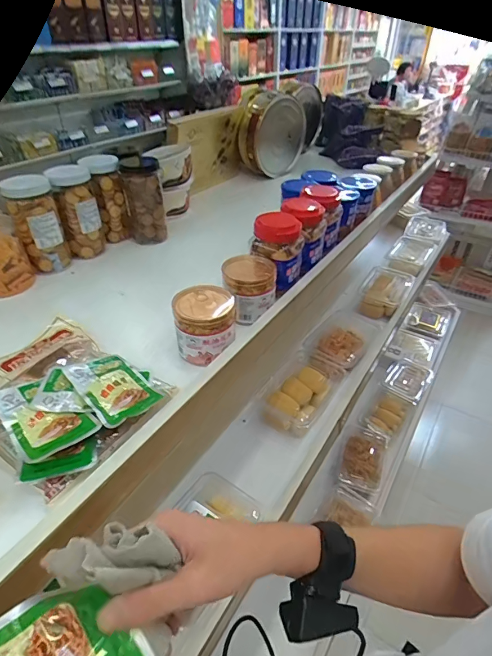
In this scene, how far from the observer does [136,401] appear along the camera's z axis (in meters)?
0.524

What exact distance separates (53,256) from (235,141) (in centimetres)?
88.5

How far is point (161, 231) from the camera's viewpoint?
1021 millimetres

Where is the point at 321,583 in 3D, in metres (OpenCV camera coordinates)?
(0.067, 0.227, 0.342)

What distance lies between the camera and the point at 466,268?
8.131 ft

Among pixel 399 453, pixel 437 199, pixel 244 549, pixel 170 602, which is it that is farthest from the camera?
pixel 437 199

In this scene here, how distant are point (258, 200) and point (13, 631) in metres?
1.298

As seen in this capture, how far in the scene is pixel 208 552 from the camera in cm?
30.1

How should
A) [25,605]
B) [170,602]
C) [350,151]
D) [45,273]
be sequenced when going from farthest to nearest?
1. [350,151]
2. [45,273]
3. [170,602]
4. [25,605]

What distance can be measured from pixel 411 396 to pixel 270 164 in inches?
40.86

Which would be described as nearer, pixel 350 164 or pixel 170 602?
pixel 170 602

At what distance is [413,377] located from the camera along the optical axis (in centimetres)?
139.9

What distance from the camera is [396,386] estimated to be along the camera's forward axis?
136.8 cm

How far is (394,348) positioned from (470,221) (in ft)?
4.102

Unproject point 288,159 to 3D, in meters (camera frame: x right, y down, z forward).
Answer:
(0.174, -0.690, 1.580)

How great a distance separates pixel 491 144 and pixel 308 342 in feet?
6.047

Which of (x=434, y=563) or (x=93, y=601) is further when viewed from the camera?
(x=434, y=563)

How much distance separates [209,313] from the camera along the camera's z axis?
0.602 meters

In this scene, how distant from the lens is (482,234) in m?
2.363

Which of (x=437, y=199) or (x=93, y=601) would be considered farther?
(x=437, y=199)

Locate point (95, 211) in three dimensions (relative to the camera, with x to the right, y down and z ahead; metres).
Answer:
(-0.353, -0.274, 0.905)

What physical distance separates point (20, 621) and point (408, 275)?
126.0cm

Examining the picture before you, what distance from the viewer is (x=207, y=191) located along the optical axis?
1289 millimetres
